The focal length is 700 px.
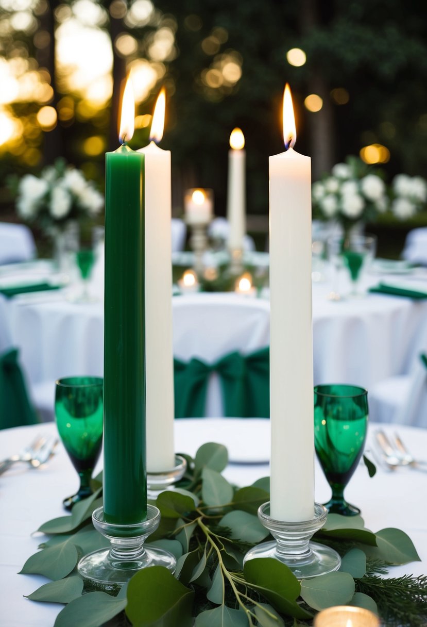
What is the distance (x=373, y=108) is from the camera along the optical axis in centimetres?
1412

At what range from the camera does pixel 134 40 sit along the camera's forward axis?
1445 centimetres

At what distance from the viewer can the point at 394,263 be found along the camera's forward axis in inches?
140

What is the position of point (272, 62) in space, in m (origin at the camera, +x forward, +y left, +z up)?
(13.55, -1.15, 4.87)

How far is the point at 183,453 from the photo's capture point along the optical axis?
1021 mm

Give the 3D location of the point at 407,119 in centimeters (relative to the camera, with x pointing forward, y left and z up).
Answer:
(1398, -389, 389)

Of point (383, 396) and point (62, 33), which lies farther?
point (62, 33)

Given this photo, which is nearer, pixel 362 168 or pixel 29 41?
pixel 362 168

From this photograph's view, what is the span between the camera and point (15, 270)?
3.43 meters

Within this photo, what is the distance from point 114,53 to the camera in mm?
12508

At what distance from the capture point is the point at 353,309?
247 centimetres

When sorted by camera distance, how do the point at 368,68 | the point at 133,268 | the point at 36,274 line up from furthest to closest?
the point at 368,68
the point at 36,274
the point at 133,268

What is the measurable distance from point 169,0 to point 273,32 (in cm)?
217

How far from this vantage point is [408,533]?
2.97ft

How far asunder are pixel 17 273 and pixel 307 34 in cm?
1092

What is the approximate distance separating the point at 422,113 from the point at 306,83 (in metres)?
2.42

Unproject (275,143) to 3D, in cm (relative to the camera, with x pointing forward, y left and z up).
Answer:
(1645, -147, 402)

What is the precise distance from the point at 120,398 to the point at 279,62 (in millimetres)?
13546

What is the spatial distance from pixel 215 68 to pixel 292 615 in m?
14.7

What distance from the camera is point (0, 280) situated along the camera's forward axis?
317cm

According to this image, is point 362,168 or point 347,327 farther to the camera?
point 362,168

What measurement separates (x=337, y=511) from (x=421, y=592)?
0.25 metres

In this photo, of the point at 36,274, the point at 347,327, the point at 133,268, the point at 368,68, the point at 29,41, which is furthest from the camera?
the point at 29,41
